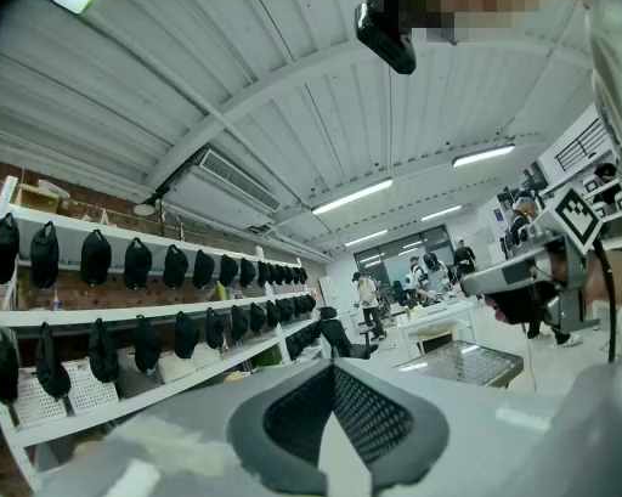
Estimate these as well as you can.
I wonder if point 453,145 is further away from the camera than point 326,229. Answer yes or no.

no

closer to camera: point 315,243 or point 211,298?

point 211,298

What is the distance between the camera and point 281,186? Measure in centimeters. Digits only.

245

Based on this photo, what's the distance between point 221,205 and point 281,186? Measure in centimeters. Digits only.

85

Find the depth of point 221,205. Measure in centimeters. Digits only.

196

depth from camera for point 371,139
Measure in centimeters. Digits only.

192

